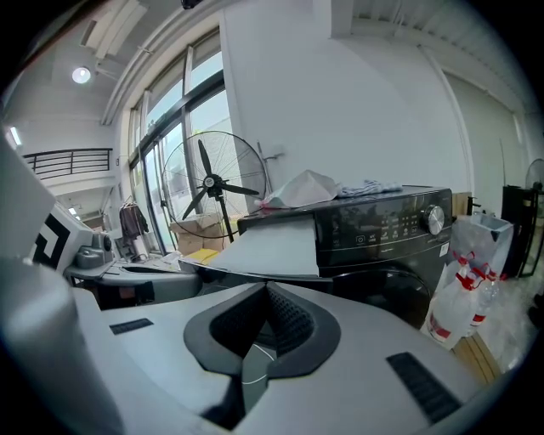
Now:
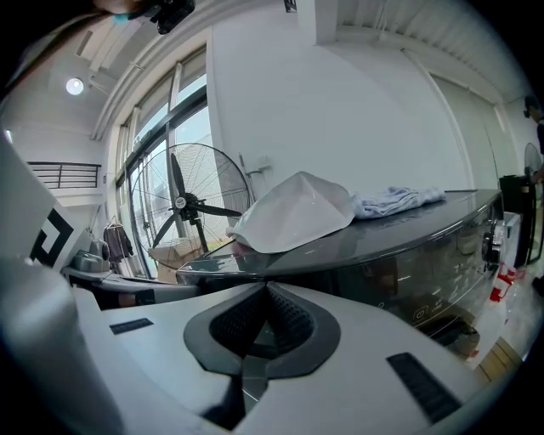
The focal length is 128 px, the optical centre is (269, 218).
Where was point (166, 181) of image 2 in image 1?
[183, 162]
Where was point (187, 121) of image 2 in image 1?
[203, 105]
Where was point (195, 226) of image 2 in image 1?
[218, 202]
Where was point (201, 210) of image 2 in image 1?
[225, 188]
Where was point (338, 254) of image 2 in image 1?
[319, 206]
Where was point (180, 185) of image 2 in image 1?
[207, 168]
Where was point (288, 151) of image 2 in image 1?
[300, 141]
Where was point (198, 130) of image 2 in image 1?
[215, 113]
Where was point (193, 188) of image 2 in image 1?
[216, 170]
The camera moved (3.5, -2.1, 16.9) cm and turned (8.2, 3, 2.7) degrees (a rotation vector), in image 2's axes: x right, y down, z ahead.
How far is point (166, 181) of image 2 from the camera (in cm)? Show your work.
Match in image 1: (183, 162)
Lens distortion: too large to triangulate
Depth by eye ~ 143.7 cm
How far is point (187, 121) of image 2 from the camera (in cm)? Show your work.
Match in image 1: (203, 105)
Lens distortion: too large to triangulate
Depth by eye ~ 129.6 cm
